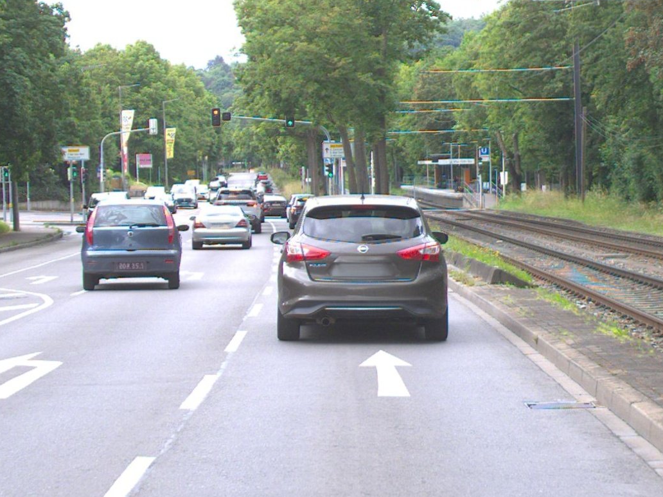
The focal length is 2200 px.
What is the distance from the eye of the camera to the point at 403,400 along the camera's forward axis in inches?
646

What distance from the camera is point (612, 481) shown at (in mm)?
11624

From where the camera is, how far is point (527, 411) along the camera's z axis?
15.6 m

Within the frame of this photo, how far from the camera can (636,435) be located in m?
14.1

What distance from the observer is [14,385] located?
1785 centimetres

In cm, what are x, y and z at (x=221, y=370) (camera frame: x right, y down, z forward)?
(-96, 107, 1941)

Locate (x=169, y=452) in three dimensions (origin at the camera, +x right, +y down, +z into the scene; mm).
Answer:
(-954, 1193, 13026)

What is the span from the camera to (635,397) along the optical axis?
15.3m

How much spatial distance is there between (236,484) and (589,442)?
2.85 metres

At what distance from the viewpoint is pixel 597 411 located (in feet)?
51.8

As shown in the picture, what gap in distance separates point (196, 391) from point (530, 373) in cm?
325

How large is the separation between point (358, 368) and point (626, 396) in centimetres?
423

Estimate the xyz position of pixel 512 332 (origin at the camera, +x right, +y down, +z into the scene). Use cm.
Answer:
(199, 92, 2420)

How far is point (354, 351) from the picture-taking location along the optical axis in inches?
835

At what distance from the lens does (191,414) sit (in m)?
15.4
